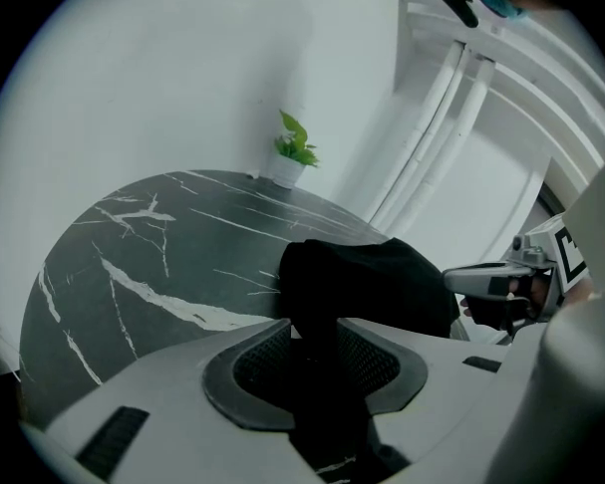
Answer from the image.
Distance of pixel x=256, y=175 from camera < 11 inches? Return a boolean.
False
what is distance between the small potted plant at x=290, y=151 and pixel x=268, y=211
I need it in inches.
10.8
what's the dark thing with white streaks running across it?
it's a table with a dark marble-look top.
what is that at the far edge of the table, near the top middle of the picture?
it's a small green plant in a white pot.
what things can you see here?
a marble-look table, a potted plant, black cloth, grippers, white pipes
